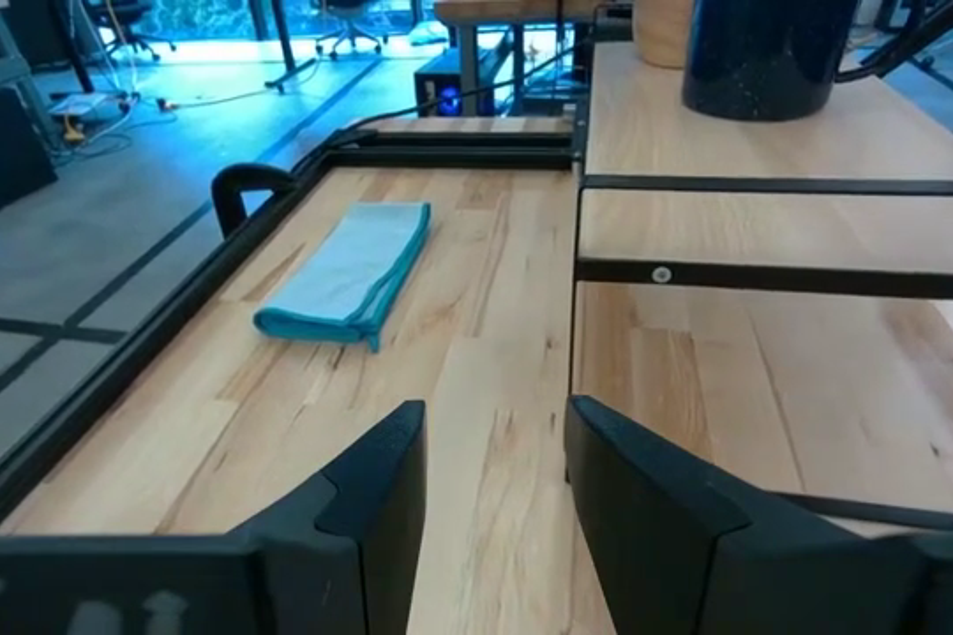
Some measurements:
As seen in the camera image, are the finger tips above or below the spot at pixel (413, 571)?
above
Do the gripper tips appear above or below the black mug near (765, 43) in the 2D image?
below
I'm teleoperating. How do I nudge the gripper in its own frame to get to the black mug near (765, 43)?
17.7 centimeters to the right, 9.6 centimeters up, 26.7 centimeters forward
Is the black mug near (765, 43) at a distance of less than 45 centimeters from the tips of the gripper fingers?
yes
